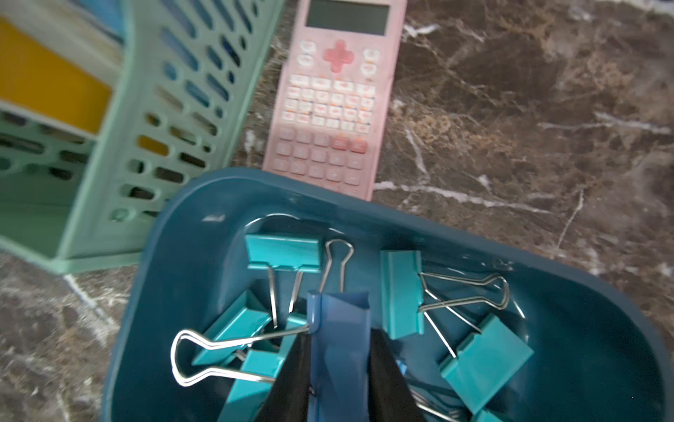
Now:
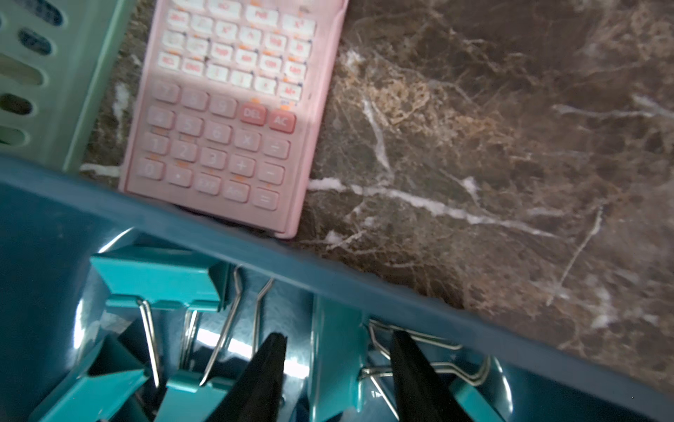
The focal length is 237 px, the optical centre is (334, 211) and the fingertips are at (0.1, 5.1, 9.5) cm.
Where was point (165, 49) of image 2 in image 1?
[286, 109]
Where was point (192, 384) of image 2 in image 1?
[303, 320]
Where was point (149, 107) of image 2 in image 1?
[277, 143]
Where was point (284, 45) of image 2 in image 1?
[358, 101]
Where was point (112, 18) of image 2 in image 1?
[247, 92]
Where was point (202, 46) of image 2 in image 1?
[308, 106]
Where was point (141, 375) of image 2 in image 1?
[268, 316]
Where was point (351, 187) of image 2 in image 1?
[401, 186]
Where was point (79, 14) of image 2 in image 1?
[236, 93]
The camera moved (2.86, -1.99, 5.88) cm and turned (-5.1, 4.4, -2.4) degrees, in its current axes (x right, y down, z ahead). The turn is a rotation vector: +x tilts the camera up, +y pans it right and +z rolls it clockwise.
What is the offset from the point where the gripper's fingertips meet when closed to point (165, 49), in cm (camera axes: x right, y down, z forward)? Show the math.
In image 1: (286, 109)
Lens distortion: small
Without the rotation = (286, 109) rotated by (5.1, -4.4, 2.4) degrees = (269, 78)
Parallax in x = 269 − 165 = 104 px
Pixels from centre = 269 − 334 = -65 px
Depth = (focal length × move right − pixels from centre × move ahead) ÷ parallax = (237 × 2.86 − (-65) × 5.88) ÷ 104 = (677.82 − (-382.2)) ÷ 104 = 1060.02 ÷ 104 = 10.2 cm
Right of the camera ≈ -7.3 cm
Down from the camera ≈ -6.5 cm
From the fingertips = (right, down, depth) − fingertips = (-7.3, -6.5, 10.2) − (0.1, 5.1, 9.5) = (-7.4, -11.6, 0.7) cm
Would the fingertips close on that exact spot? no
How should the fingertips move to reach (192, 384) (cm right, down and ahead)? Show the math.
In image 1: (303, 320)
Lens distortion: small
Without the rotation = (303, 320) rotated by (5.1, -4.4, 2.4) degrees = (282, 295)
Parallax in x = 282 − 192 = 90 px
Pixels from centre = 282 − 334 = -52 px
Depth = (focal length × move right − pixels from centre × move ahead) ÷ parallax = (237 × 2.86 − (-52) × 5.88) ÷ 90 = (677.82 − (-305.76)) ÷ 90 = 983.58 ÷ 90 = 10.9 cm
Right of the camera ≈ -6.5 cm
Down from the camera ≈ 7.5 cm
From the fingertips = (right, down, depth) − fingertips = (-6.5, 7.5, 10.9) − (0.1, 5.1, 9.5) = (-6.6, 2.4, 1.4) cm
Would the fingertips close on that exact spot? no
